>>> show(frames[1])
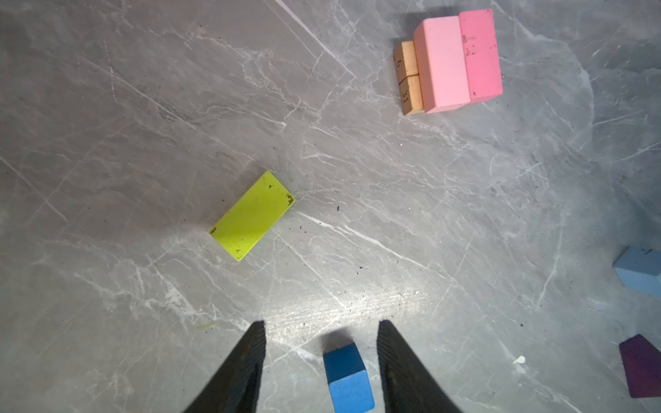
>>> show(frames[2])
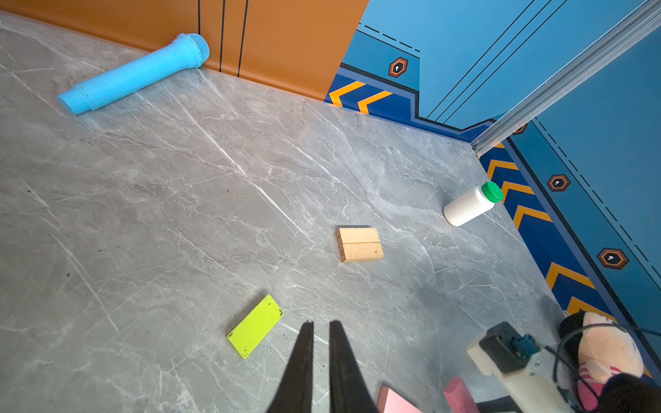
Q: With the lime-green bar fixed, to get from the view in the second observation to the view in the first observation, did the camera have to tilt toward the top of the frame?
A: No.
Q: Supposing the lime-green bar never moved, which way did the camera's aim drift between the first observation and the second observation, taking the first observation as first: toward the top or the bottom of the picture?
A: The top.
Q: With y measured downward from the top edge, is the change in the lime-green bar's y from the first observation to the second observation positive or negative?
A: Positive.
